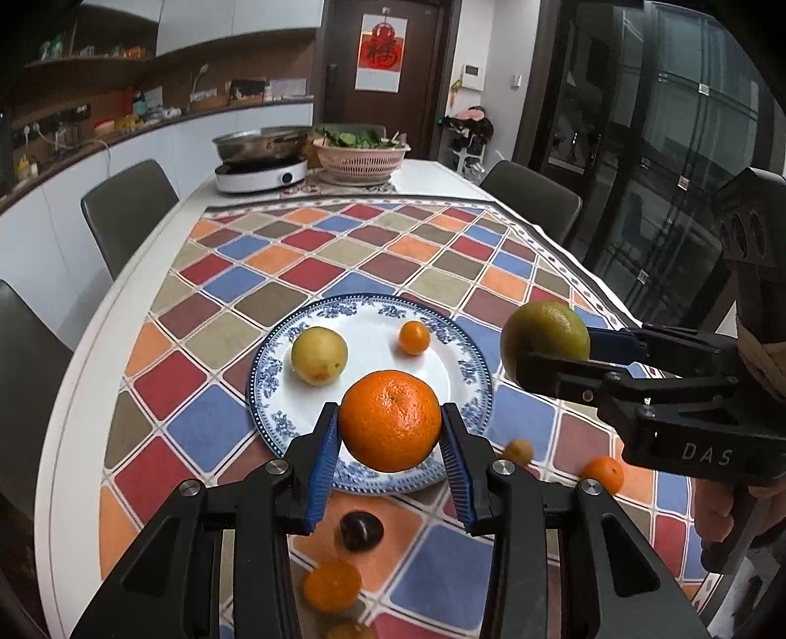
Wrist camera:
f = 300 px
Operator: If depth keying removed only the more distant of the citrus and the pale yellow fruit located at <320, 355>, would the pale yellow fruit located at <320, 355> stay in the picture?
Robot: no
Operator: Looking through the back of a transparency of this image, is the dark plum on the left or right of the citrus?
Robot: right
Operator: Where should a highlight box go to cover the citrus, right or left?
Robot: right
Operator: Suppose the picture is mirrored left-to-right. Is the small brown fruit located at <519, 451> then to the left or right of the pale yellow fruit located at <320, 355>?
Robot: left
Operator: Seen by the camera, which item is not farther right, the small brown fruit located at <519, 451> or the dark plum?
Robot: the dark plum
